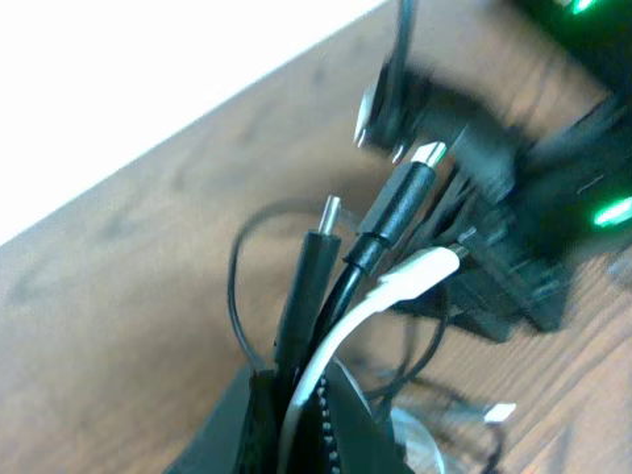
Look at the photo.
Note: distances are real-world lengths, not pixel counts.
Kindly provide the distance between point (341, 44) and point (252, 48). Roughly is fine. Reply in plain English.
Measured in 3D, the distance from point (341, 44) to point (252, 48) is 144 mm.
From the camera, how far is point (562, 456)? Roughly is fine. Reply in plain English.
In this image, the depth of point (562, 456) is roughly 297 mm.
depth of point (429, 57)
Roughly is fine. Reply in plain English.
Measured from the camera, point (429, 57) is 599 mm away.
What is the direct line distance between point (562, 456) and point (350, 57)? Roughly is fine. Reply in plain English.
The real-world distance between point (562, 456) and point (350, 57) is approximately 537 mm.
